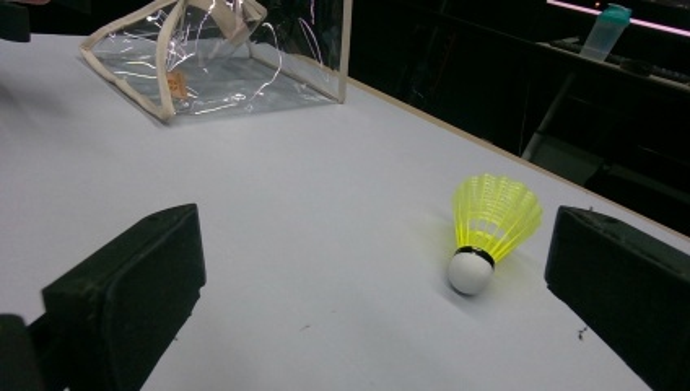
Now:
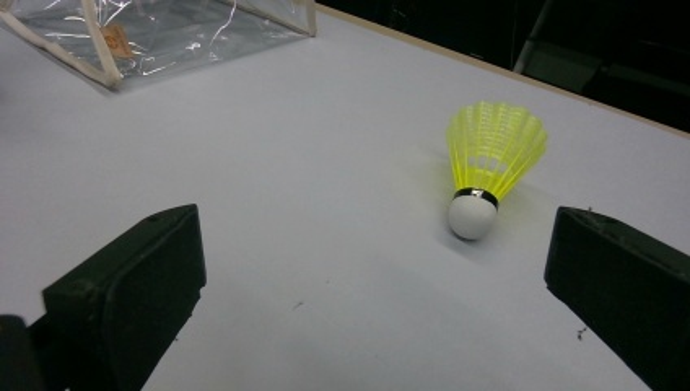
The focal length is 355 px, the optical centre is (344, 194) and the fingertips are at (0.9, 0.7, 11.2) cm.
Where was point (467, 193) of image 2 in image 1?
[466, 250]
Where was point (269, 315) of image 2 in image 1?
[276, 332]
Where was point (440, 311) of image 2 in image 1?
[433, 355]
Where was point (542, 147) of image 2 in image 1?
[537, 220]
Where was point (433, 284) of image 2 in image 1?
[429, 329]
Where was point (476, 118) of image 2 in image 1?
[479, 187]
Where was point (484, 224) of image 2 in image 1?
[480, 280]
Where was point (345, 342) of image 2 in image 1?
[344, 368]
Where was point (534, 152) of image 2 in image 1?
[530, 223]
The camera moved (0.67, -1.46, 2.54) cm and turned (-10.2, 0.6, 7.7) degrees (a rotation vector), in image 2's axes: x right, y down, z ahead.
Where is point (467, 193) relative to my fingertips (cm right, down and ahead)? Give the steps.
Same point in image 1: (466, 250)
Lens distortion: small
With the camera's turn undone = (466, 250) rotated by (10.2, -0.6, -7.7) degrees = (463, 170)
Shift in y = 170 - 193 = -23 px
Pixels from centre = 170 - 194 = -24 px
Depth = (focal length * move down - pixels from centre * move ahead) / shift = (355 * (-1.46) - (-24) * 2.54) / (-23) = (-518.3 - (-60.96)) / (-23) = -457.34 / (-23) = 19.9 cm
Right of the camera = (x - centre x) * depth / focal length = (467 - 344) * 19.9 / 355 = 6.9 cm
Down from the camera = (y - centre y) * depth / focal length = (193 - 194) * 19.9 / 355 = -0.1 cm
From the fingertips = (right, down, depth) - fingertips = (6.9, -0.1, 19.9) - (0.9, 0.7, 11.2) = (6.0, -0.8, 8.7) cm
Would the fingertips close on that exact spot? no
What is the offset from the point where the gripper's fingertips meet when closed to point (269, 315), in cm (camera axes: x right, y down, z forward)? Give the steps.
Same point in image 1: (276, 332)
Lens distortion: small
With the camera's turn undone = (276, 332) rotated by (10.2, -0.6, -7.7) degrees = (290, 271)
Shift in y = 271 - 315 = -44 px
Pixels from centre = 271 - 194 = 77 px
Depth = (focal length * move down - pixels from centre * move ahead) / shift = (355 * (-1.46) - 77 * 2.54) / (-44) = (-518.3 - 195.58) / (-44) = -713.88 / (-44) = 16.2 cm
Right of the camera = (x - centre x) * depth / focal length = (269 - 344) * 16.2 / 355 = -3.4 cm
Down from the camera = (y - centre y) * depth / focal length = (315 - 194) * 16.2 / 355 = 5.5 cm
From the fingertips = (right, down, depth) - fingertips = (-3.4, 5.5, 16.2) - (0.9, 0.7, 11.2) = (-4.3, 4.8, 5.0) cm
Would the fingertips close on that exact spot? no
